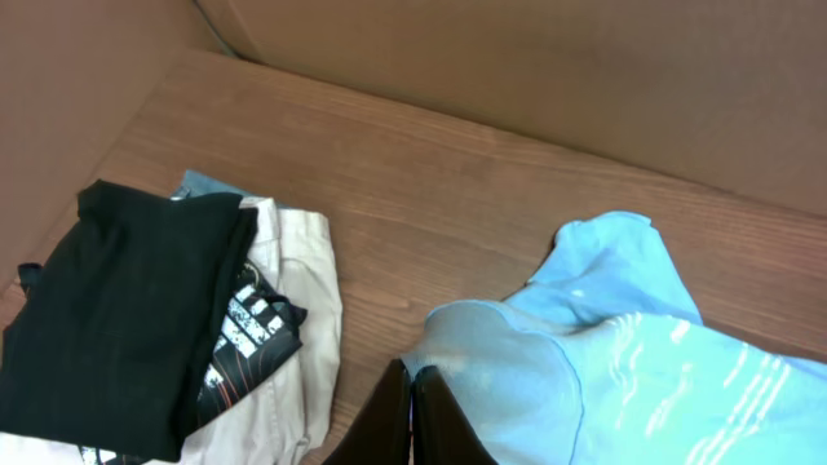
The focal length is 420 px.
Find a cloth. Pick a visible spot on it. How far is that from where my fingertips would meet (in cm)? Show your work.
Where the fingertips would meet: pixel (410, 382), depth ≈ 9.5 cm
Cloth: pixel (113, 330), depth ≈ 33.0 cm
Forward = object depth − fingertip depth = 33.0 − 9.5 = 23.5 cm
Right of the fingertips ≈ -23.9 cm
Down from the fingertips ≈ 4.3 cm
Distance = √(forward² + right² + down²) = √(23.5² + (-23.9)² + 4.3²) = 33.8 cm
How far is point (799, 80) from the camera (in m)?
0.347
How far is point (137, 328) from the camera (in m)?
0.332
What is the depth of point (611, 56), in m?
0.395
